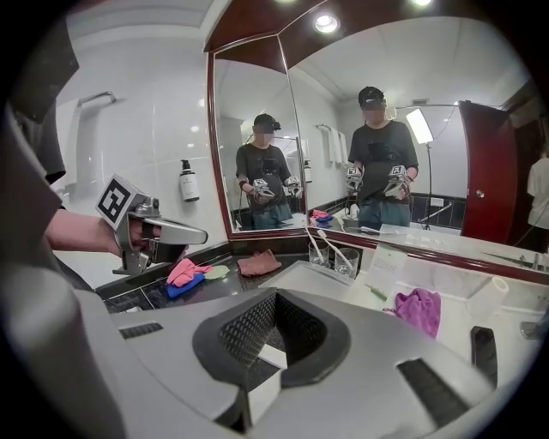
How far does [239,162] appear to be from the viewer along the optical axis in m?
0.535

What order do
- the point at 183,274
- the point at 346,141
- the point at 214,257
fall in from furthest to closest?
1. the point at 346,141
2. the point at 214,257
3. the point at 183,274

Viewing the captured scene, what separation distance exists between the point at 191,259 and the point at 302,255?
505 millimetres

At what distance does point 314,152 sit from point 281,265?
0.969m

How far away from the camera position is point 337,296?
0.288 m

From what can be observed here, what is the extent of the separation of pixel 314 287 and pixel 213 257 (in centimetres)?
48.6

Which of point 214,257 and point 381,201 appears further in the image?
point 381,201

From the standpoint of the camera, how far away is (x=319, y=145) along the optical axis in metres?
1.046

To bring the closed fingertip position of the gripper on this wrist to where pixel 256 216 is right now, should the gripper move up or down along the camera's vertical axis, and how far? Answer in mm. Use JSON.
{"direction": "up", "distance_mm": 82}

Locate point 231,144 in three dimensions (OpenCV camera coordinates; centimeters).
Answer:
(-20.7, -36.2, 52.6)

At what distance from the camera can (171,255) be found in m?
0.183

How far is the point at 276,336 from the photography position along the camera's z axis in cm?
24.5

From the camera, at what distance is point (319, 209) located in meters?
1.150

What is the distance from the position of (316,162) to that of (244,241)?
89.8 centimetres

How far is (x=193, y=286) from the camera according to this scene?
43.0 cm

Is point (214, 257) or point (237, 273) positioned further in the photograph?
point (214, 257)

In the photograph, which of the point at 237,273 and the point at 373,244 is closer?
the point at 373,244

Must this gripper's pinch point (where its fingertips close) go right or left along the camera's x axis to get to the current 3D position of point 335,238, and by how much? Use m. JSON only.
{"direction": "right", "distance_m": 0.229}

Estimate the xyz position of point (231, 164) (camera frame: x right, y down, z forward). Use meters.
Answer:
(-0.205, -0.268, 0.545)

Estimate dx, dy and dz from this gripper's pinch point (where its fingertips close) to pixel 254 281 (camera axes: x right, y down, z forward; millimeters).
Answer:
(-73, 165, 345)

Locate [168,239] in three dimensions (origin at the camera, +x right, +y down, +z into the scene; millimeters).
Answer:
(-159, 25, 159)

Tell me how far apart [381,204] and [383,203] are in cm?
1.4

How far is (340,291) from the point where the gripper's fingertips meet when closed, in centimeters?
29.5

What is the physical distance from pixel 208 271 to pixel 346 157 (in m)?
1.635

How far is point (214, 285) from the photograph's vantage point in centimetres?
44.1

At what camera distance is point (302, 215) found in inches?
21.81

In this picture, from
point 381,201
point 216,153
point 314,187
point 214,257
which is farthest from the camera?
point 314,187
